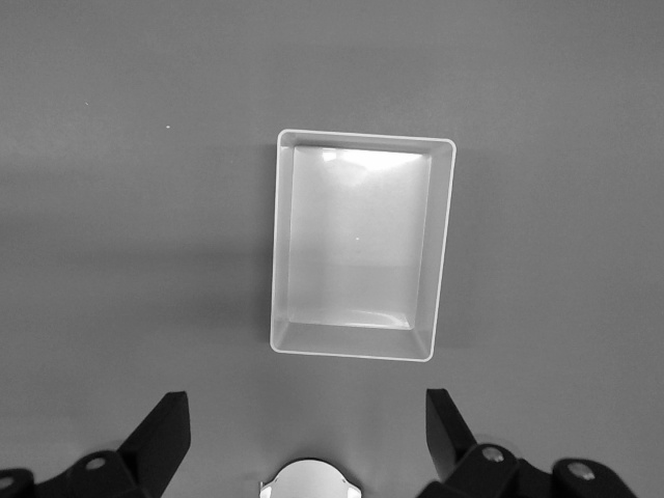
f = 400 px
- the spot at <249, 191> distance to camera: 25.7 inches
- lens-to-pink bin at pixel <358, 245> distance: 26.2 inches
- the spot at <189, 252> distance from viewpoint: 26.6 inches
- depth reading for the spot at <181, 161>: 25.5 inches
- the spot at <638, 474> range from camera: 28.7 inches
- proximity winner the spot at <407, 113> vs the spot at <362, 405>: The spot at <407, 113>
